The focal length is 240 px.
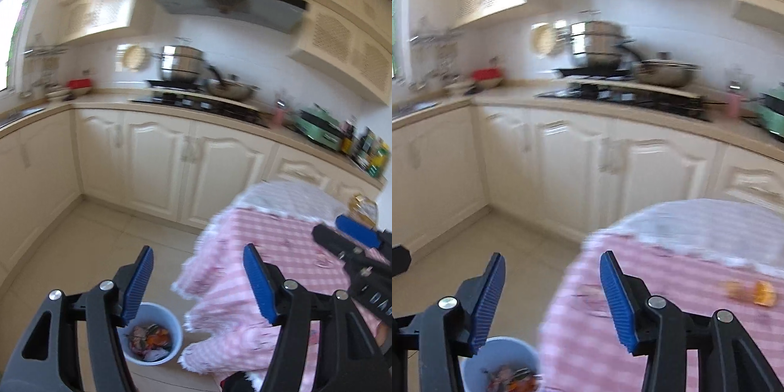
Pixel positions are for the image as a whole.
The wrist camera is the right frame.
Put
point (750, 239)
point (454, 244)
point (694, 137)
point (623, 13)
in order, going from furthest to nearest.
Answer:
point (454, 244) → point (623, 13) → point (694, 137) → point (750, 239)

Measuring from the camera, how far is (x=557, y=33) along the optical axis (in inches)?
49.63

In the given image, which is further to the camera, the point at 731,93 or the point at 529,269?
the point at 529,269

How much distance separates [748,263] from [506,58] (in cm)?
188.5

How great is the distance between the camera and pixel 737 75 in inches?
36.44

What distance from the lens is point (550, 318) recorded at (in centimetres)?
23.1

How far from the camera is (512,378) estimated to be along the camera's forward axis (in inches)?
24.58

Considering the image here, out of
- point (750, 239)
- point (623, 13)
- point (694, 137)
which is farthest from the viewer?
point (623, 13)

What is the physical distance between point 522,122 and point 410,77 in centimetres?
100.3

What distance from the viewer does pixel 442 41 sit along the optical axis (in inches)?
48.58

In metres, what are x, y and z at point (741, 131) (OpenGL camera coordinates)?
(0.544, 0.220, -0.690)

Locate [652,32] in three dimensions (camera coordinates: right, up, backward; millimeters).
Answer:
(381, 863, -1030)

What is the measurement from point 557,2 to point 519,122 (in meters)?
0.922

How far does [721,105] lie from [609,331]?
118.8 centimetres

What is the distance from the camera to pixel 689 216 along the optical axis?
39.9cm

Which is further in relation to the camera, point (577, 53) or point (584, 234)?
point (584, 234)

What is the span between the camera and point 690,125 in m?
0.705

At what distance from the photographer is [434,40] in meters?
1.179

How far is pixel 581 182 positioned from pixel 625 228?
68.5 cm

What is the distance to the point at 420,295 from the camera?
892mm

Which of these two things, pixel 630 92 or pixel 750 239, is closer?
pixel 750 239

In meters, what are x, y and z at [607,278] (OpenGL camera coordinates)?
(0.010, -0.039, -0.109)

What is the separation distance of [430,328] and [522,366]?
32.79 inches
